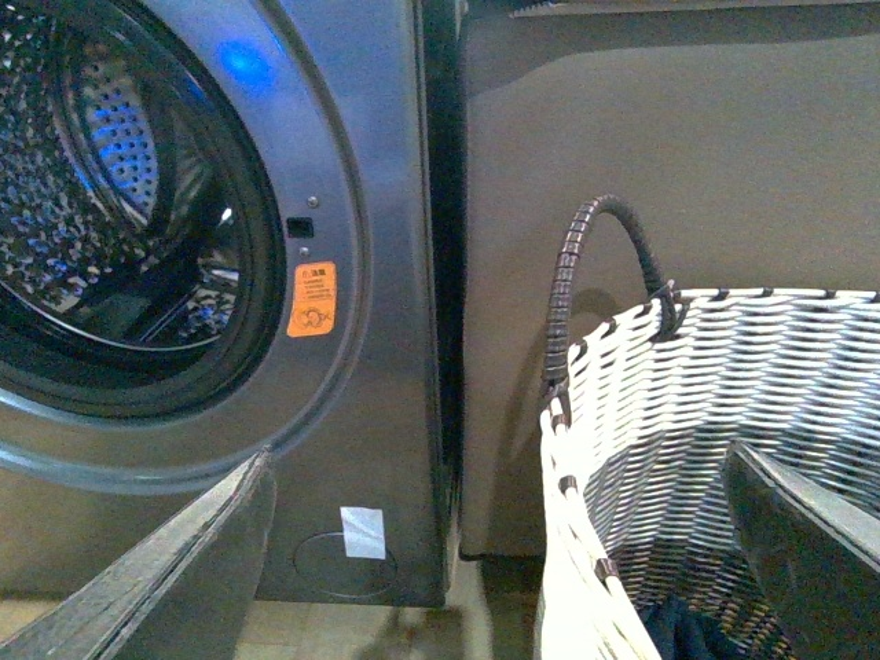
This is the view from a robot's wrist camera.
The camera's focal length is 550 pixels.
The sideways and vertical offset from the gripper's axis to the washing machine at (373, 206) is 0.055 m left and 0.040 m down.
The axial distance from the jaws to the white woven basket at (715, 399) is 0.263 m.
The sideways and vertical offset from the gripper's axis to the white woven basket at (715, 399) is 0.202 m right and 0.182 m down.
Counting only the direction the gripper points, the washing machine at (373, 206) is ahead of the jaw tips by 0.290 m.
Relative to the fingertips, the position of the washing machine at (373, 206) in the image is higher.
